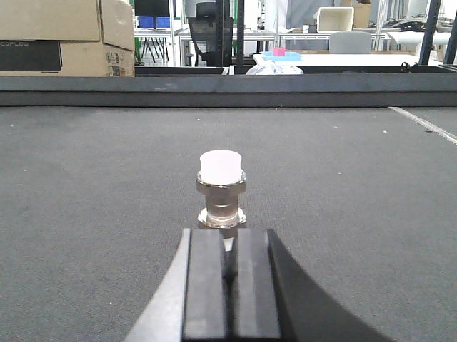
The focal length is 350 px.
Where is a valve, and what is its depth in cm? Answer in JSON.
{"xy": [221, 192], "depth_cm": 31.3}
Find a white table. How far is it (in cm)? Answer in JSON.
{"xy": [343, 58], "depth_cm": 224.6}
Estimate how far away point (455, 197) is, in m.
0.465
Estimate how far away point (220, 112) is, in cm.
87.9
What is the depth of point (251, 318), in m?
0.077
